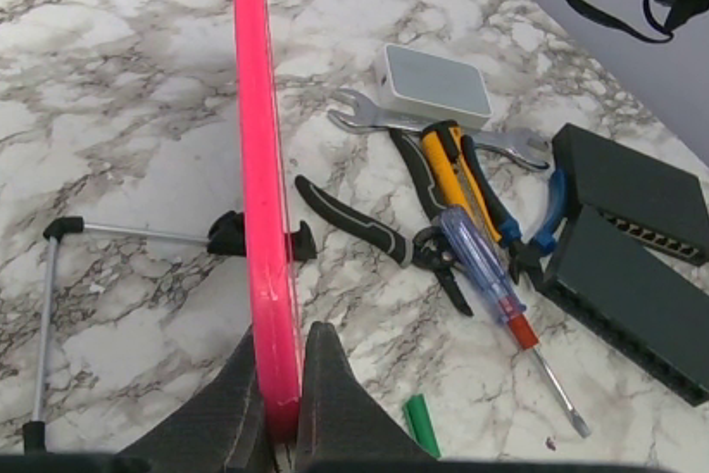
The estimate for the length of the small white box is 107 millimetres.
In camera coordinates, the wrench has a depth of 633 millimetres.
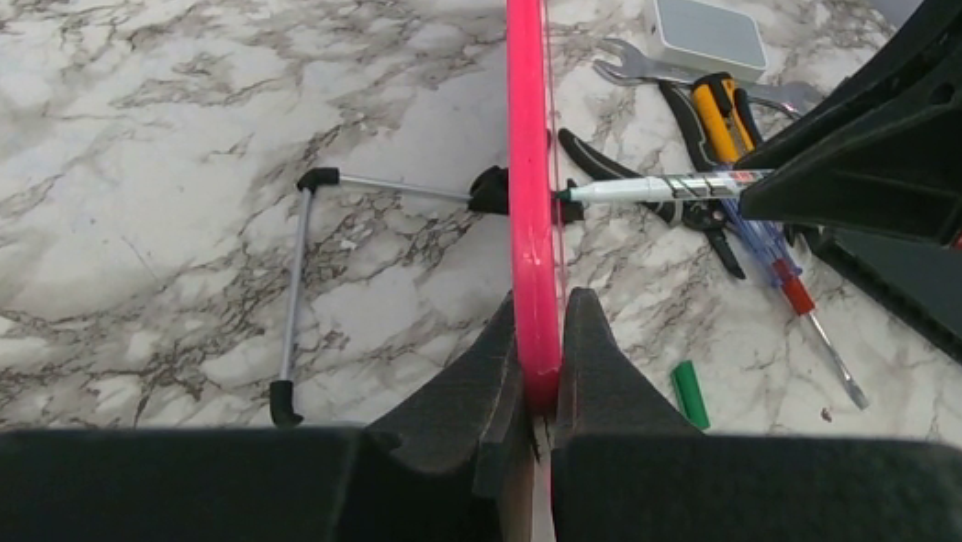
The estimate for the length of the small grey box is 108 millimetres.
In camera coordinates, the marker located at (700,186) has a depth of 274 millimetres.
